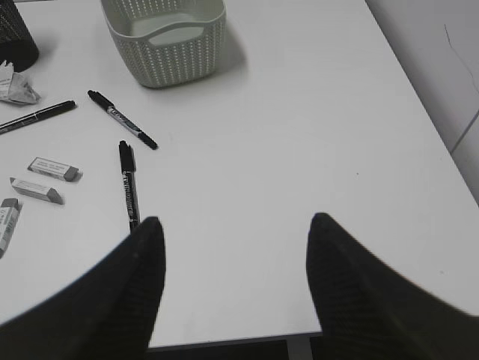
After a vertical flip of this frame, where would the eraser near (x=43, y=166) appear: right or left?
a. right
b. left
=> b.
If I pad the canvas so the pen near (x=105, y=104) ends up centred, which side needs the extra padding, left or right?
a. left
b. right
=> a.
